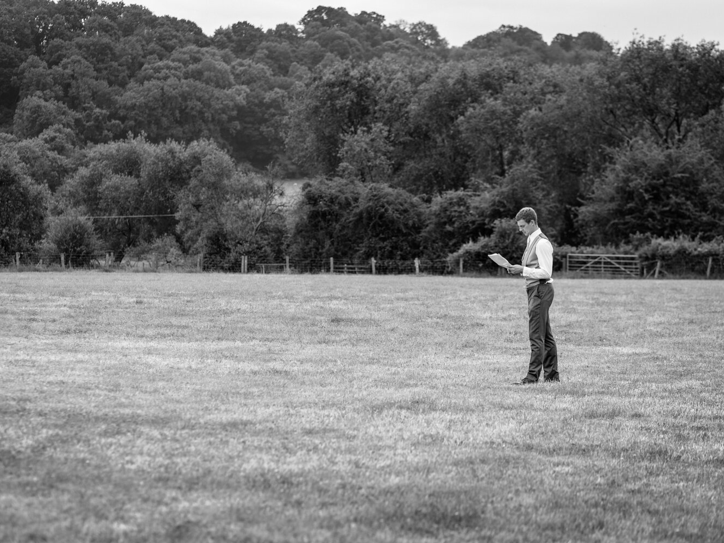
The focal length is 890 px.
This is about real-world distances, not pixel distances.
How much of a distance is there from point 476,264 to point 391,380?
187 feet

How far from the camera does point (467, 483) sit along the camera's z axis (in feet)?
24.0

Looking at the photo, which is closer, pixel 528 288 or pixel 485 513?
pixel 485 513

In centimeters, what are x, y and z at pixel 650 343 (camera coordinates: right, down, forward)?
(685, 171, 2118)

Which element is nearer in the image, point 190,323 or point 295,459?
point 295,459

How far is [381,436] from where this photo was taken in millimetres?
8778

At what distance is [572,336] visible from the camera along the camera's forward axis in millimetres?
22700

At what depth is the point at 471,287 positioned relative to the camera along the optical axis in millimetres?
44157

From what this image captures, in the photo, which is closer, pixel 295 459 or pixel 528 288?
pixel 295 459

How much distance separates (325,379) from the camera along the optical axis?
43.3ft

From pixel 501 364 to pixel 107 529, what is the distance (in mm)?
11673

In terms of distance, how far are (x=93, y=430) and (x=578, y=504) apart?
4.37 meters

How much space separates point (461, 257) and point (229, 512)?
211 ft

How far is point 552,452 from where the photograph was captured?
8727mm

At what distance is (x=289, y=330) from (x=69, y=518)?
16317mm

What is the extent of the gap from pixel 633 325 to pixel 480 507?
65.2 ft

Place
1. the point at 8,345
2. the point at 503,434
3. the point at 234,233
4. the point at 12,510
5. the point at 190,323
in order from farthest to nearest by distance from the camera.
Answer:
the point at 234,233 → the point at 190,323 → the point at 8,345 → the point at 503,434 → the point at 12,510

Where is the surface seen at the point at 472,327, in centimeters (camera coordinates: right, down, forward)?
(303, 154, 2433)

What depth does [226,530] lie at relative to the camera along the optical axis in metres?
5.74

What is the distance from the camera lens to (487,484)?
24.1 ft

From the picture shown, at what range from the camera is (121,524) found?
18.6 ft

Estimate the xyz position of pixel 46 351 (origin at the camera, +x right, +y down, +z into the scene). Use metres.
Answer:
(-5.53, 1.40, 15.45)

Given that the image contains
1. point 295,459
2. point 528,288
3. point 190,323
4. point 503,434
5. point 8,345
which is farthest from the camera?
point 190,323
